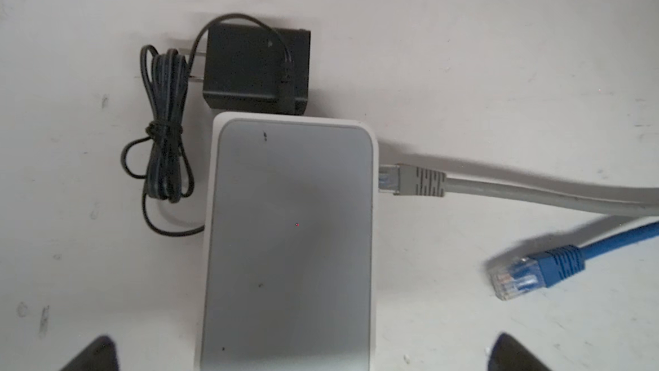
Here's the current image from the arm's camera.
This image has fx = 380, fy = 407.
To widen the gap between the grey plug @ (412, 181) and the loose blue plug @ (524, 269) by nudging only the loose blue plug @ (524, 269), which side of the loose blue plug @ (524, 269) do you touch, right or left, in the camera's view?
left
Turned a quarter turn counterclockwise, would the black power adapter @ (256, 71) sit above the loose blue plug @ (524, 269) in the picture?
no
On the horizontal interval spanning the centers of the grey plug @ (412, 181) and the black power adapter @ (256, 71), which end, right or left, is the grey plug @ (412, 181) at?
right
